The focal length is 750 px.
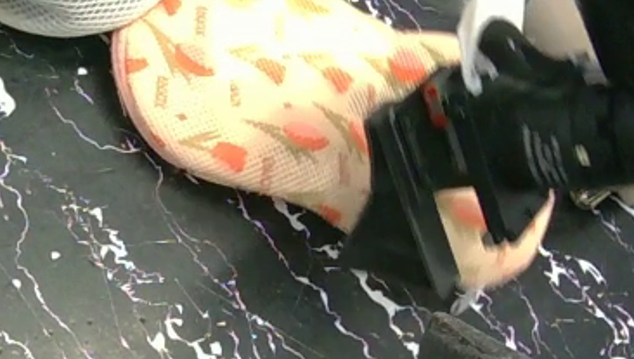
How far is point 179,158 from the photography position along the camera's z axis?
1.447 ft

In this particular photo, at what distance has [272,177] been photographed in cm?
45.3

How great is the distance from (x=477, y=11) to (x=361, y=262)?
0.14 metres

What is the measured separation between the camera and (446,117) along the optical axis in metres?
0.36

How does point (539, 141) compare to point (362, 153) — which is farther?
point (362, 153)

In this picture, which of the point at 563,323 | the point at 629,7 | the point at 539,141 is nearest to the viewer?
the point at 629,7

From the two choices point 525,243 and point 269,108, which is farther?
point 269,108

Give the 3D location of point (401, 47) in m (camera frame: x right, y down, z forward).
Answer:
(0.051, -0.083, 0.501)

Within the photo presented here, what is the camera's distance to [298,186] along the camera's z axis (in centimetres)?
45.9

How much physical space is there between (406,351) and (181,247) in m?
0.16

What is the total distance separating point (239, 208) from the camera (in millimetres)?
466

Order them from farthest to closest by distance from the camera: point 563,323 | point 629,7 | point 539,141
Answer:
point 563,323 → point 539,141 → point 629,7

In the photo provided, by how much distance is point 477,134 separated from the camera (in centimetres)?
36.5

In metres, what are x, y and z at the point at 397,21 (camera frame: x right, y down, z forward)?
(0.061, -0.125, 0.628)

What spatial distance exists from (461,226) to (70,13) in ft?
0.79

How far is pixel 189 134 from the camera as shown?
43.8 centimetres

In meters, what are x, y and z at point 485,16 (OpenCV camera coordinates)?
(0.074, -0.073, 0.360)

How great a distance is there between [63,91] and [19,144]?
0.157ft

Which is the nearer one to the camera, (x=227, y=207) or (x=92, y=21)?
(x=92, y=21)

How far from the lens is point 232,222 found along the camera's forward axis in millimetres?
459

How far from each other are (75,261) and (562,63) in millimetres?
262

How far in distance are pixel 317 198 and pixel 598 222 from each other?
0.28 meters

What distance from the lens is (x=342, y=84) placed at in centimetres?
46.7
